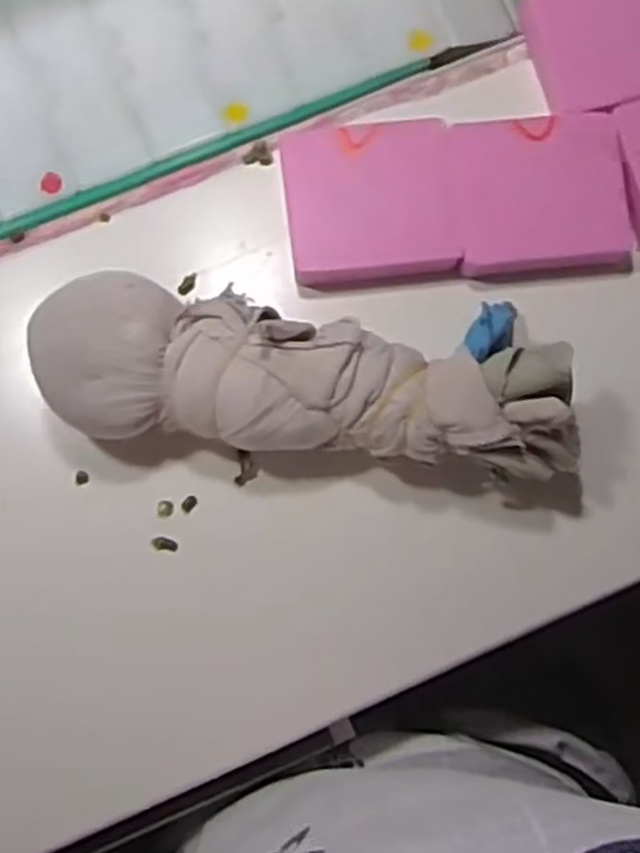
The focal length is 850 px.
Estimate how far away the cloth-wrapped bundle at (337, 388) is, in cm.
36.3
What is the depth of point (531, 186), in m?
0.39
